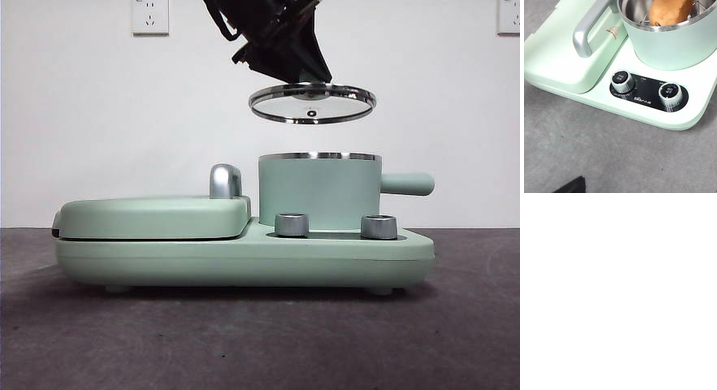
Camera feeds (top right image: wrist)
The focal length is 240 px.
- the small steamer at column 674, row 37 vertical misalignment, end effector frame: Up 2.7in
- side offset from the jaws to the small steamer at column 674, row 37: Right 1.0in
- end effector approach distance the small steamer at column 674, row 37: 9.5in
